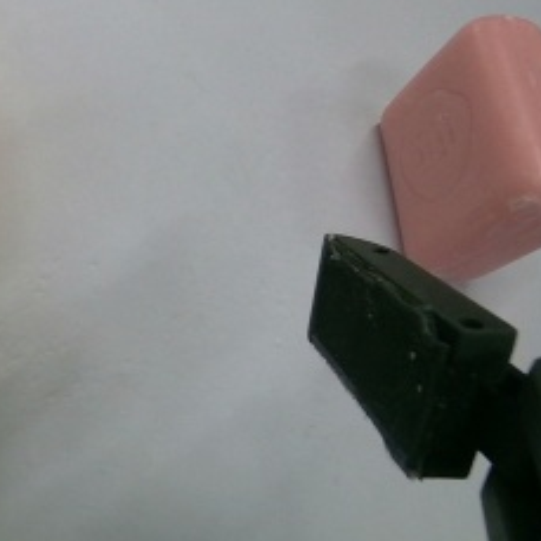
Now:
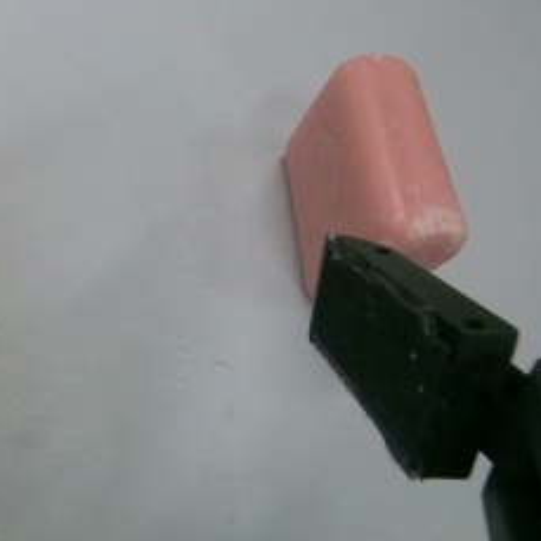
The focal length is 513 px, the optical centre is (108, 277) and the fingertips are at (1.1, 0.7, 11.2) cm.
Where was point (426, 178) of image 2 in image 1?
out of view
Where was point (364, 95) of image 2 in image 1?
[498, 53]
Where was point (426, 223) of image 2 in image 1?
out of view
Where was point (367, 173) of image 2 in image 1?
[504, 129]
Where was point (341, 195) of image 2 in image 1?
[466, 154]
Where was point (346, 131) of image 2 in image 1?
[475, 88]
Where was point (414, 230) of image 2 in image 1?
out of view
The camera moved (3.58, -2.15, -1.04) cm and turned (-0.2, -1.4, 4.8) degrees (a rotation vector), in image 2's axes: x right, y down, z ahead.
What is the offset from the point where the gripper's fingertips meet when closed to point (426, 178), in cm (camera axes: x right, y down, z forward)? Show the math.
Same point in image 1: out of view, so can't triangulate
Depth by eye ≈ 15.0 cm
Right of the camera = (x - centre x) · depth / focal length = (426 - 108) · 15.0 / 513 = 9.3 cm
Down from the camera = (y - centre y) · depth / focal length = (178 - 277) · 15.0 / 513 = -2.9 cm
From the fingertips = (right, down, depth) - fingertips = (9.3, -2.9, 15.0) - (1.1, 0.7, 11.2) = (8.2, -3.6, 3.8) cm
Between the fingers? no
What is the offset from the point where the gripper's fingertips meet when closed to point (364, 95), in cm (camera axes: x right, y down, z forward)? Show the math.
Same point in image 1: (498, 53)
Lens distortion: small
With the camera's turn undone = (498, 53) rotated by (0.2, 1.4, -4.8) degrees = (498, 14)
Parallax in x = 498 - 364 = 134 px
Pixels from centre = 498 - 108 = 390 px
Depth = (focal length · move right - pixels from centre · move ahead) / parallax = (513 · 3.58 - 390 · (-1.04)) / 134 = (1836.54 - (-405.6)) / 134 = 2242.14 / 134 = 16.7 cm
Right of the camera = (x - centre x) · depth / focal length = (364 - 108) · 16.7 / 513 = 8.3 cm
Down from the camera = (y - centre y) · depth / focal length = (95 - 277) · 16.7 / 513 = -5.9 cm
From the fingertips = (right, down, depth) - fingertips = (8.3, -5.9, 16.7) - (1.1, 0.7, 11.2) = (7.2, -6.6, 5.5) cm
Between the fingers? no
